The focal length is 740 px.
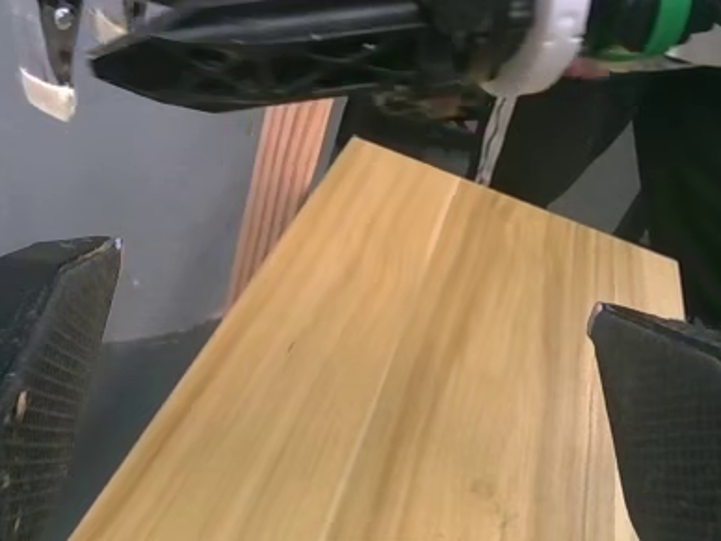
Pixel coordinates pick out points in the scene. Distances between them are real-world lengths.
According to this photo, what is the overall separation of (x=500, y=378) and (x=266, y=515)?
162mm

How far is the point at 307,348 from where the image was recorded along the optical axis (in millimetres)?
431

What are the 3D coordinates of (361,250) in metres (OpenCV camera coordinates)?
(0.000, -0.015, 0.523)

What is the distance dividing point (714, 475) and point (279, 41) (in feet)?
0.360

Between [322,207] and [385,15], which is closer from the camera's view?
[385,15]

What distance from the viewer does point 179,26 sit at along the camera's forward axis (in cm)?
14.8

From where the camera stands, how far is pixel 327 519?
0.343m

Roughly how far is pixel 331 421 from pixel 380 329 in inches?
3.19

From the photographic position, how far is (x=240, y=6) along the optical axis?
15.1 cm

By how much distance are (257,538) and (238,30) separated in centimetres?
24.8

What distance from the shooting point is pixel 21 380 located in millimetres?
64

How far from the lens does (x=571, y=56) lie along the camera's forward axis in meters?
0.177

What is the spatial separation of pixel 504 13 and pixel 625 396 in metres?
0.099

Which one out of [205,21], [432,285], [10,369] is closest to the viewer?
[10,369]

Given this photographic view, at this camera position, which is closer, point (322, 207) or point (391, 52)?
point (391, 52)

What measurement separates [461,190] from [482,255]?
89 mm

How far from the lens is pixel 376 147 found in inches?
25.56

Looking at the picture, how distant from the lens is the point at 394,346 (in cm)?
44.4

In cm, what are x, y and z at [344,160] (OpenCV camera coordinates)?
(-1.4, -9.3, 62.7)

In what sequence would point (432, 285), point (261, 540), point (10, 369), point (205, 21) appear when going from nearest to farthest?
point (10, 369)
point (205, 21)
point (261, 540)
point (432, 285)

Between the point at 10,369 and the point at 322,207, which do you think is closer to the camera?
the point at 10,369

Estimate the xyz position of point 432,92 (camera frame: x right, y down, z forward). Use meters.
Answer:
(0.017, -0.042, 0.175)

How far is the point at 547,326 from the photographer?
473 mm
